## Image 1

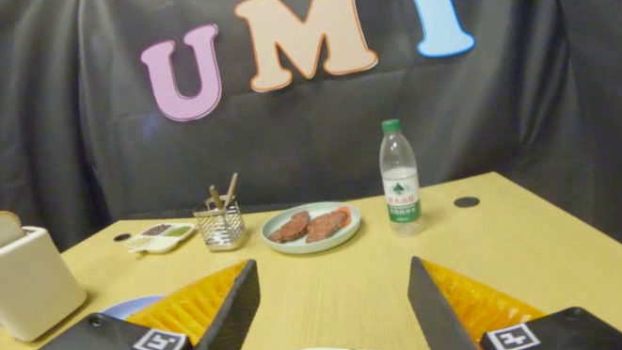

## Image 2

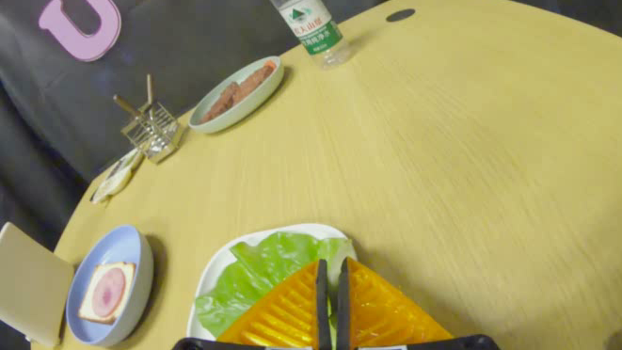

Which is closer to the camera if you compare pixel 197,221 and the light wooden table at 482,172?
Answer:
The light wooden table at 482,172.
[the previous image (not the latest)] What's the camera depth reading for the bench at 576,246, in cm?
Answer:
Approximately 31 centimeters.
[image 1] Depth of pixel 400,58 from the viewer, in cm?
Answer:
Approximately 78 centimeters.
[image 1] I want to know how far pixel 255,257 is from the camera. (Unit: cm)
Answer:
Approximately 58 centimeters.
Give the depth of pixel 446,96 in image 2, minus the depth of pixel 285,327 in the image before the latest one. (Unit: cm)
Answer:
-10 centimeters.
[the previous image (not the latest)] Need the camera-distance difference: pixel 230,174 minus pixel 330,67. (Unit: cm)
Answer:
Approximately 14 centimeters.
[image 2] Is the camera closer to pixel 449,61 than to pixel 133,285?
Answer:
No.
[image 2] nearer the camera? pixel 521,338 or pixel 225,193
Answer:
Pixel 521,338.
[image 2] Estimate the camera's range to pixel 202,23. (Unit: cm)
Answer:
Approximately 70 centimeters.
